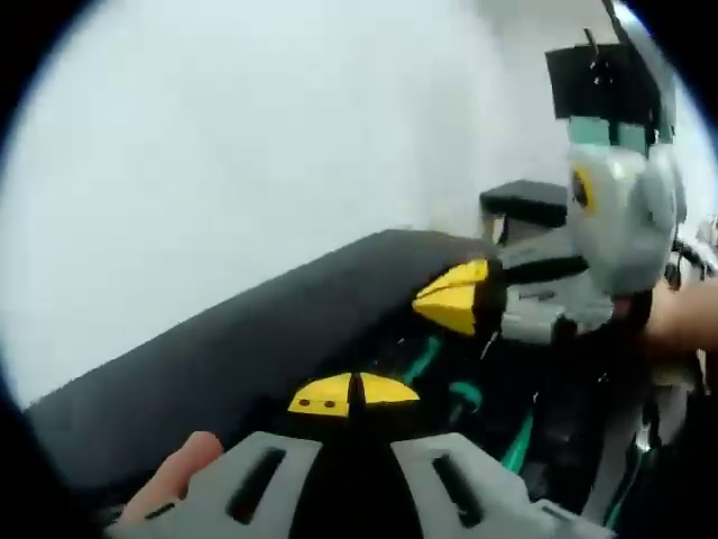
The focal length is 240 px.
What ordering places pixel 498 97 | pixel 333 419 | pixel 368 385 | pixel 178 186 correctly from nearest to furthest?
pixel 333 419
pixel 368 385
pixel 178 186
pixel 498 97

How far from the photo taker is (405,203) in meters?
0.62

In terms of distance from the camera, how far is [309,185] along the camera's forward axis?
1.338 ft

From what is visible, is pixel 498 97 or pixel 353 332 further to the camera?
pixel 498 97

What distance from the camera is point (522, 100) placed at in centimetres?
93.7

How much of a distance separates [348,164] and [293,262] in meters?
0.23

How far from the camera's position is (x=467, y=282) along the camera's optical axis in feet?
0.52

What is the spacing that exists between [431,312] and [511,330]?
6.2 cm

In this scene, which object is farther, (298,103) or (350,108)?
(350,108)

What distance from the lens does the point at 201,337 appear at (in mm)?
241

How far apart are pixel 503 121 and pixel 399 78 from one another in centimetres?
93.4

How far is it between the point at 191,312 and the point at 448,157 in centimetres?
83.8

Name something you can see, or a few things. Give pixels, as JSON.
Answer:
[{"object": "black toolbox", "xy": [281, 326]}, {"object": "stand", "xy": [600, 84]}]

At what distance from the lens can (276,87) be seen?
299 mm

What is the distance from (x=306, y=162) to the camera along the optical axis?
1.283 ft

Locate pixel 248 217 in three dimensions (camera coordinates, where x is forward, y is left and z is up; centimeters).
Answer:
(34.1, 18.5, 8.1)

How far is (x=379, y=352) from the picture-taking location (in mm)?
183

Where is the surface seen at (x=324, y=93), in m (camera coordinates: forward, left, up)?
(0.367, 0.077, 0.338)
